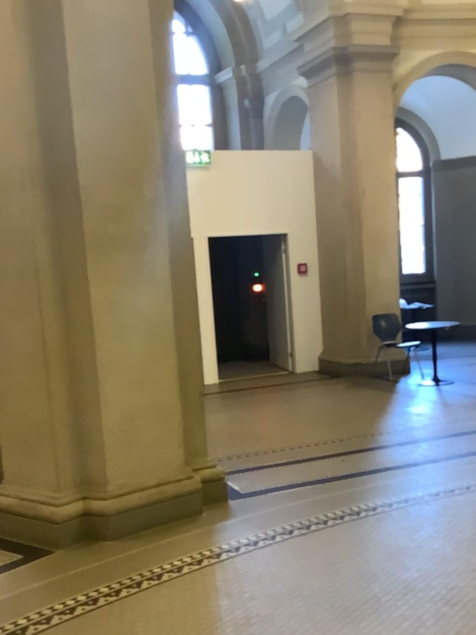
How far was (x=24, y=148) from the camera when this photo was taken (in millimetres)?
4680

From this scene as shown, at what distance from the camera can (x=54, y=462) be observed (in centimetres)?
471

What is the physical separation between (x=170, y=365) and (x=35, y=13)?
2.18m

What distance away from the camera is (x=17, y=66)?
4.65 m

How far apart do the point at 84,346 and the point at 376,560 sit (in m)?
2.09

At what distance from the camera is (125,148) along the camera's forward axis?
15.6ft

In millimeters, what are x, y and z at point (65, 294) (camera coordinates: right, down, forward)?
(-1014, -135, 4723)

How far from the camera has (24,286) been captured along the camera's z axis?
477 cm

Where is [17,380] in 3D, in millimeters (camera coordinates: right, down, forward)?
(-1339, 384, 4850)

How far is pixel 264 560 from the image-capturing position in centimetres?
410

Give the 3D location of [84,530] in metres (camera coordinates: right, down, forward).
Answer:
(-0.91, 1.26, 4.67)

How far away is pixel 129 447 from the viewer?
4.82 meters

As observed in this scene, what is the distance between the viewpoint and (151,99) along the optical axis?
479 cm

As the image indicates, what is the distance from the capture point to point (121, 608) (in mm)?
3629
